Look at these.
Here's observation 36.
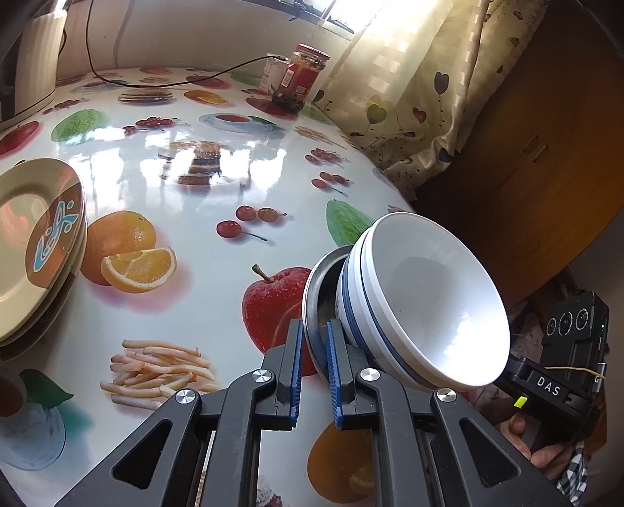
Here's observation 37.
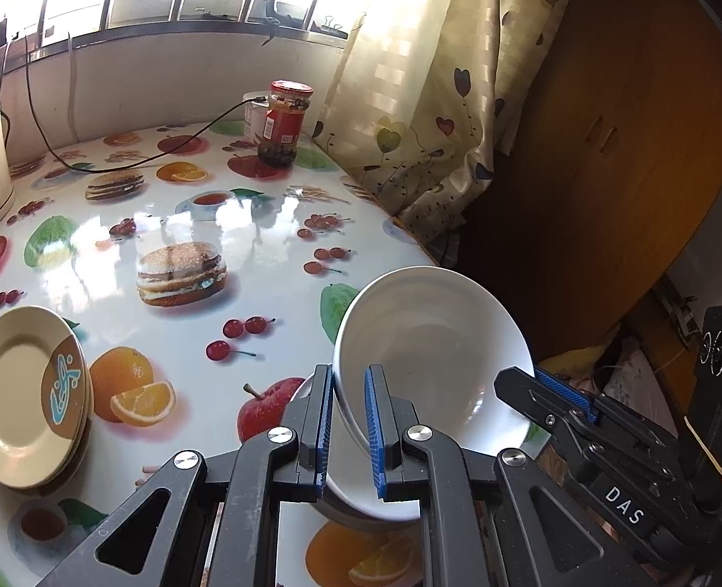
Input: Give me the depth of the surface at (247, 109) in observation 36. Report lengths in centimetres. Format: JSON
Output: {"answer_cm": 35.2}
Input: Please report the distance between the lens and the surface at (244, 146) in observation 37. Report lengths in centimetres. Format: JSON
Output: {"answer_cm": 47.4}
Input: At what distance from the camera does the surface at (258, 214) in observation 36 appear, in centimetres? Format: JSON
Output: {"answer_cm": 21.4}
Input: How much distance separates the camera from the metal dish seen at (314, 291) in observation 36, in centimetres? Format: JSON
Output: {"answer_cm": 13.3}
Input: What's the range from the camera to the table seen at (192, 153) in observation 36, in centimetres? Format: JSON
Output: {"answer_cm": 22.6}
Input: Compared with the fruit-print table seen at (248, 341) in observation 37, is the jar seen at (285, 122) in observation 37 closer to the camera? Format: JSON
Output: {"answer": false}
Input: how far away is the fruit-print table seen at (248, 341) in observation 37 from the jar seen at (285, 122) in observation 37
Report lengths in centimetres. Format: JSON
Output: {"answer_cm": 33.7}
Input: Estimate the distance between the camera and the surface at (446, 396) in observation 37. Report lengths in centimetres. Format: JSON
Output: {"answer_cm": 16.3}
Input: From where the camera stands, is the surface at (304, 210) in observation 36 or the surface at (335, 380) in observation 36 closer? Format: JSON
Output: {"answer": "surface at (335, 380) in observation 36"}
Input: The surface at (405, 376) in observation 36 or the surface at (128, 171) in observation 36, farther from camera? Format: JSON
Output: {"answer": "surface at (128, 171) in observation 36"}
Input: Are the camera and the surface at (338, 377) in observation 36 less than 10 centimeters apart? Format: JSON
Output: {"answer": true}
